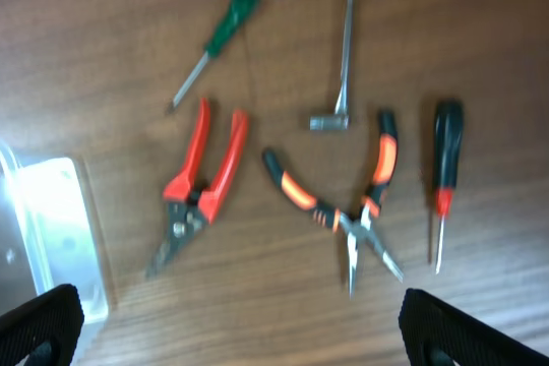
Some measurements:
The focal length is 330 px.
How much reach is still needed along the approach axis to get level with the pliers at x=192, y=203? No need to be exact. Spell it out.
Answer:
Nineteen centimetres.
Give the straight-line distance between the green screwdriver at x=239, y=16 and the tool tip. No need to be exact. Spell it out.
Answer:
Twenty-five centimetres.
Tell me the distance from the viewpoint to the red-black screwdriver at x=449, y=121. No need to be exact. Spell it out.
Answer:
Twenty-seven centimetres.
which way to nudge the arm for the pliers at x=192, y=203, left or right
Answer:
Left.
